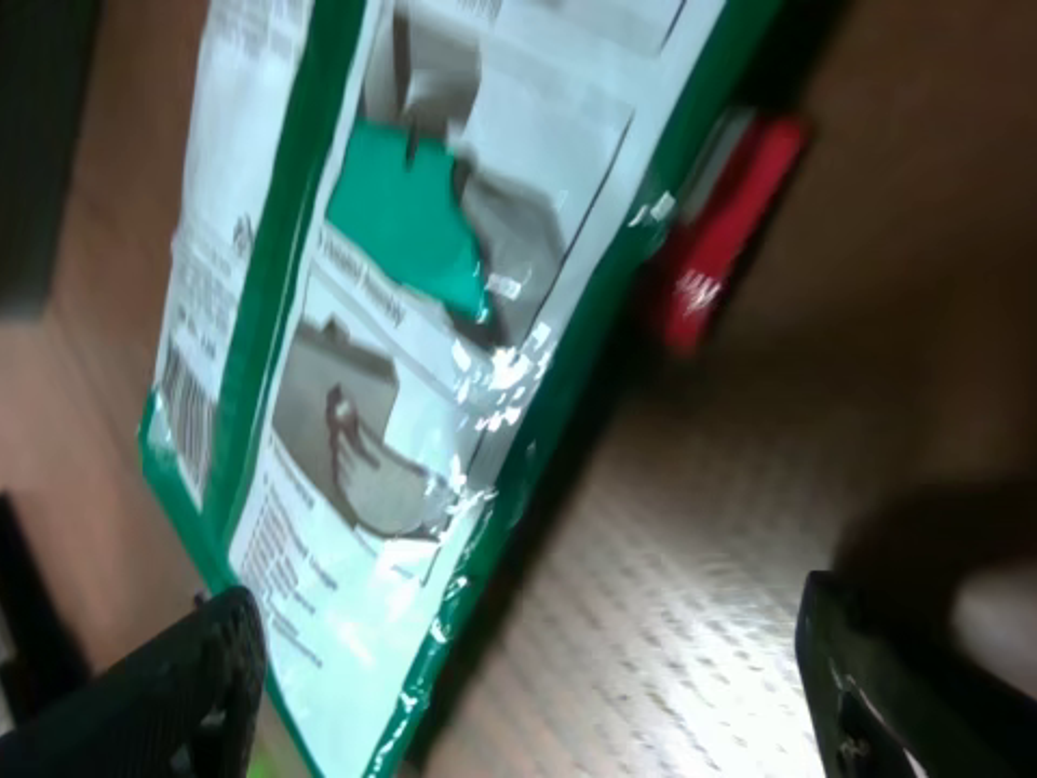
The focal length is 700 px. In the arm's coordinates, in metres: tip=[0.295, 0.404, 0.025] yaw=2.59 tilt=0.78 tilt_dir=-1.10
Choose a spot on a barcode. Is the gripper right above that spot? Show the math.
Barcode: at (189, 403)
Spot straight below the gripper: (641, 582)
Gap right in the picture ≈ -0.124 m
Gap up in the picture ≈ 0.025 m
Picture right, in the arm's axes = (cos(yaw), sin(yaw)) = (cos(2.59), sin(2.59)) = (-0.852, 0.524)
Picture up, in the arm's axes = (-sin(yaw), cos(yaw)) = (-0.524, -0.852)
Move = gap right × picture right + gap up × picture up = -0.124 × (-0.852, 0.524) + 0.025 × (-0.524, -0.852) = (0.093, -0.086) m
Target = tip + move = (0.295, 0.404) + (0.093, -0.086) = (0.388, 0.318) m
Distance to move = √(0.093² + (-0.086)²) = 0.127 m
Lined up (within 0.02 m)? 0.127 ≥ 0.02, so no
